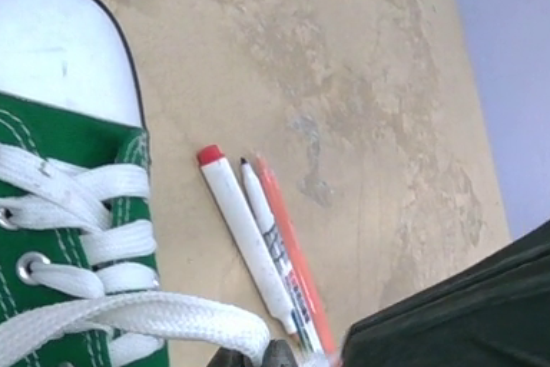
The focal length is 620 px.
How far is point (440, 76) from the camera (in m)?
0.575
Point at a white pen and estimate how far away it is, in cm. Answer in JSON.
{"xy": [216, 169], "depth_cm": 29.3}
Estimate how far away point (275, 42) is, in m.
0.365
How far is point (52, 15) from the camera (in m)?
0.197
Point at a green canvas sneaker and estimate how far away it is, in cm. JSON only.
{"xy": [2, 267], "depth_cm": 17.1}
